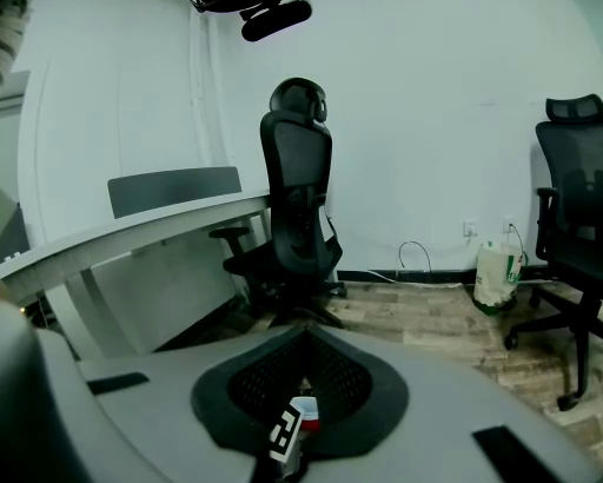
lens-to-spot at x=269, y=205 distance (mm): 676
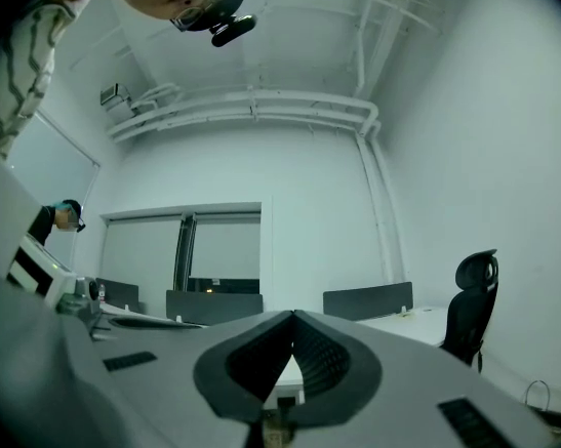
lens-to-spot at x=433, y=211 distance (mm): 935
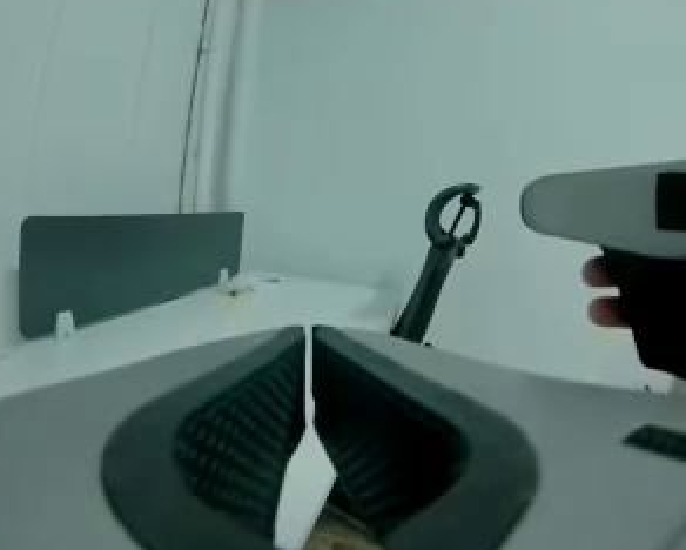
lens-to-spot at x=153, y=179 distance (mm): 939
